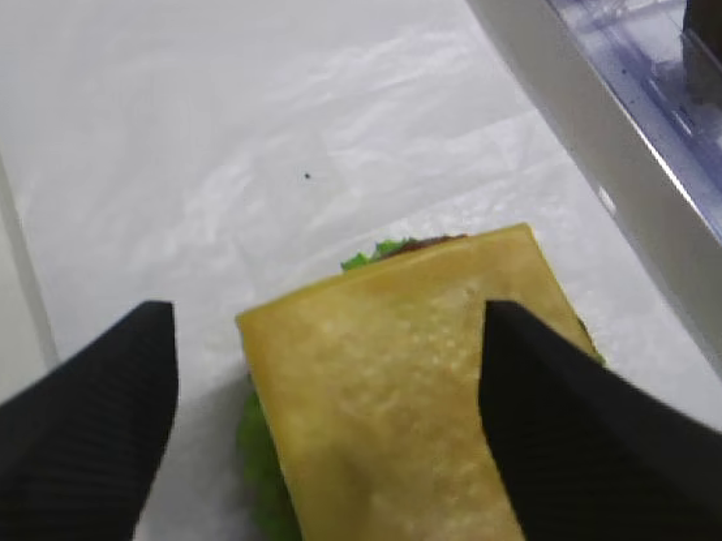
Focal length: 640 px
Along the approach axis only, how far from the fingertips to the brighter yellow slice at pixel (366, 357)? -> about 1.2 in
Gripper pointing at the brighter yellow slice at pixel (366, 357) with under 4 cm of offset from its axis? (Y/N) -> Y
